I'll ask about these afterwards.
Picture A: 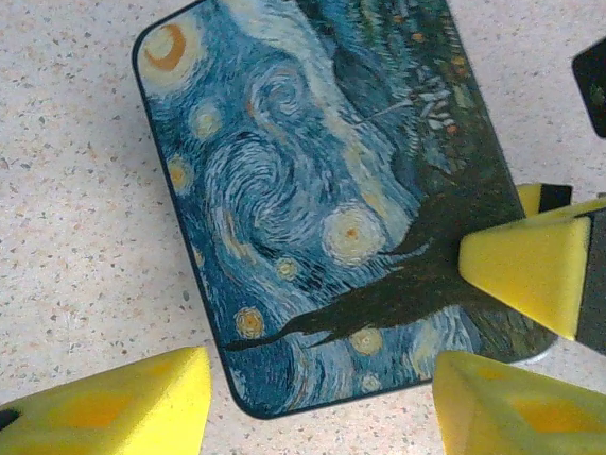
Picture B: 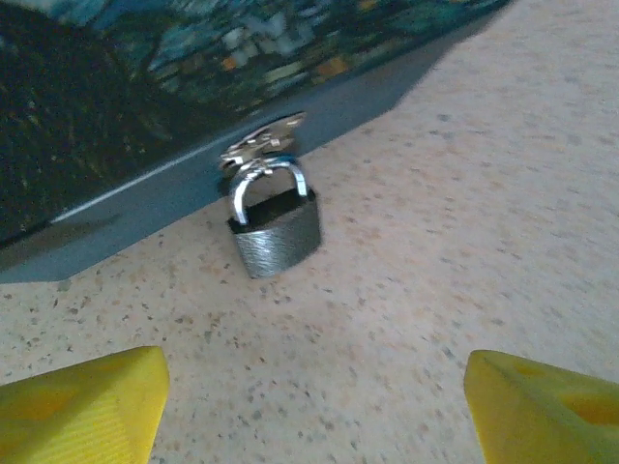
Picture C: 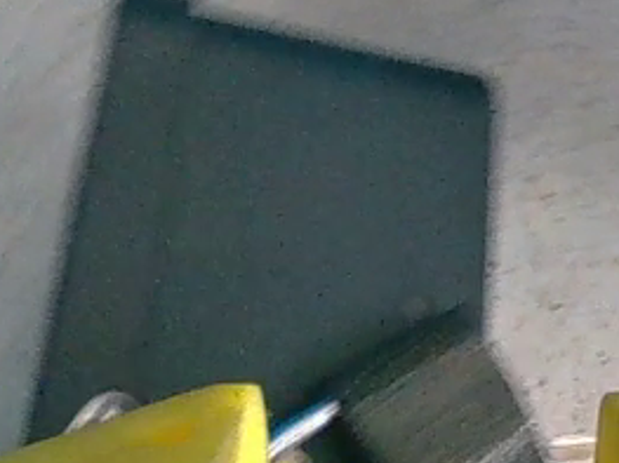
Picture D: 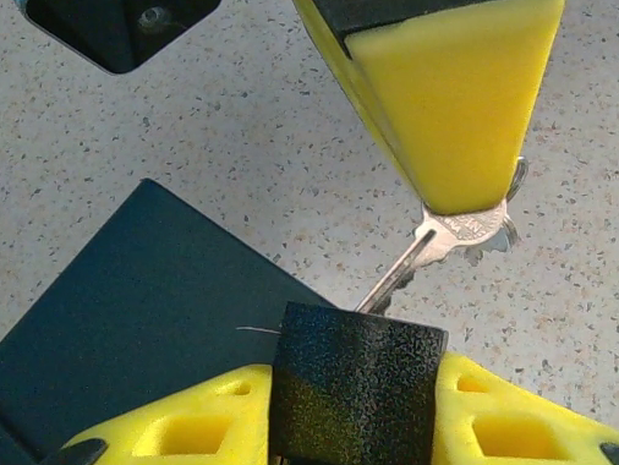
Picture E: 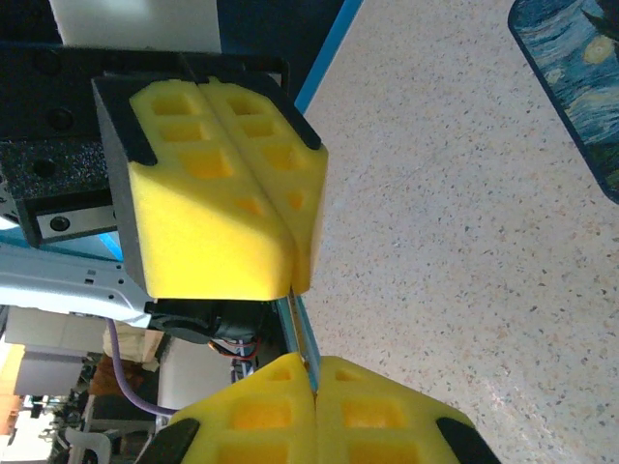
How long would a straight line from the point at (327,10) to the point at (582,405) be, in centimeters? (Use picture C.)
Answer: approximately 15.8 cm
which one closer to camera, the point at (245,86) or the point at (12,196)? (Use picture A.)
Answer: the point at (245,86)
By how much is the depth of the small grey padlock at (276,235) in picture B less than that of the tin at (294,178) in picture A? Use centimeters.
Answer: 3.4 cm
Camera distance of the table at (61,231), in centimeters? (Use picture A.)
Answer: approximately 21.6 cm
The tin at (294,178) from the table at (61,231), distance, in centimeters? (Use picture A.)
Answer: approximately 13.6 cm
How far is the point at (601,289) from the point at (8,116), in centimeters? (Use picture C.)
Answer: approximately 20.1 cm
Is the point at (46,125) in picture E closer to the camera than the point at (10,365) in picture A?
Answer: yep
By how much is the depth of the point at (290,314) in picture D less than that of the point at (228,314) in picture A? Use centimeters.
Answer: 7.8 cm
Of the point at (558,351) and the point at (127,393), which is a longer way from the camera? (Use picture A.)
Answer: the point at (558,351)
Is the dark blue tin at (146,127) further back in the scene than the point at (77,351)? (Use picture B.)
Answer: nope
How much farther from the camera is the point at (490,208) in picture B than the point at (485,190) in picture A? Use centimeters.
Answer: 3.0 cm
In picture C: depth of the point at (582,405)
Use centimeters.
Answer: approximately 30.6 cm
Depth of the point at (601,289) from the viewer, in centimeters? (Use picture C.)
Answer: approximately 31.6 cm
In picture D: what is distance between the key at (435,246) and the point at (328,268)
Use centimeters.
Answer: approximately 14.6 cm
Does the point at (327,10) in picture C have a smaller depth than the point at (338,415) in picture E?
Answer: nope
